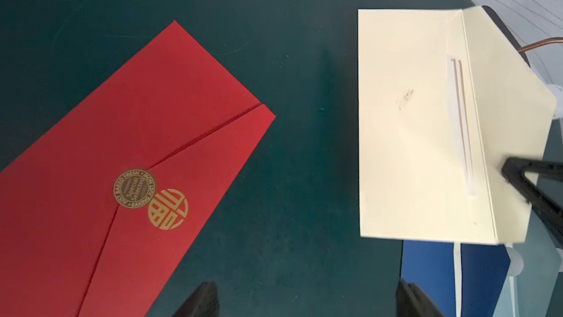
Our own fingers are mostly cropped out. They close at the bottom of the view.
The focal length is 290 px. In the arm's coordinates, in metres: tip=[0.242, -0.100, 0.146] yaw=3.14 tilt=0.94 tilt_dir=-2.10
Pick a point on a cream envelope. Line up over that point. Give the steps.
Cream envelope: at (402, 118)
Where the gripper would land: (198, 264)
Offset right in the picture ≈ 0.143 m
Offset up in the picture ≈ 0.107 m
Picture right, in the arm's axes = (cos(yaw), sin(yaw)) = (cos(3.14), sin(3.14)) = (-1.000, 0.002)
Picture up, in the arm's axes = (-sin(yaw), cos(yaw)) = (-0.002, -1.000)
Move = offset right × picture right + offset up × picture up = 0.143 × (-1.000, 0.002) + 0.107 × (-0.002, -1.000) = (-0.143, -0.107) m
Target = tip + move = (0.242, -0.100) + (-0.143, -0.107) = (0.099, -0.207) m
Distance to move = √((-0.143)² + (-0.107)²) = 0.179 m
Lined up before moving (within 0.02 m)? 0.179 ≥ 0.02, so no
